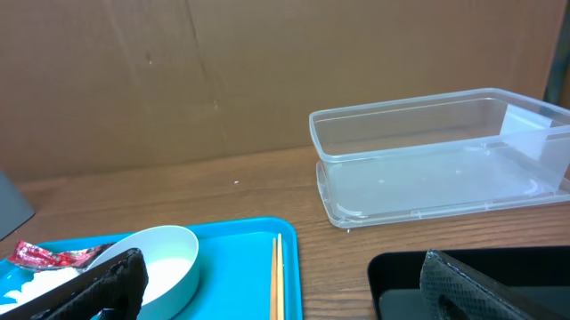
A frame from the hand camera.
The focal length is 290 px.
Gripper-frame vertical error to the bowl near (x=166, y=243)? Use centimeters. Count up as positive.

-17.2

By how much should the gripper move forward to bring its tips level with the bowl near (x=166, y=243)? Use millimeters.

208

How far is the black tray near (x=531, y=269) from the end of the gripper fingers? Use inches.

11.1

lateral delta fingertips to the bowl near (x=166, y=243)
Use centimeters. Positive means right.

-14.4

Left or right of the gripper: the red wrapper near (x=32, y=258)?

left

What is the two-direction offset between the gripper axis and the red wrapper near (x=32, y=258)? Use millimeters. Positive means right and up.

[-323, -198]

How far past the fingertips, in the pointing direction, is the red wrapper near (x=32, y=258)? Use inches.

8.2

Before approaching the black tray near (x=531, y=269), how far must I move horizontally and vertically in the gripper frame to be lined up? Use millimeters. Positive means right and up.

[221, -125]

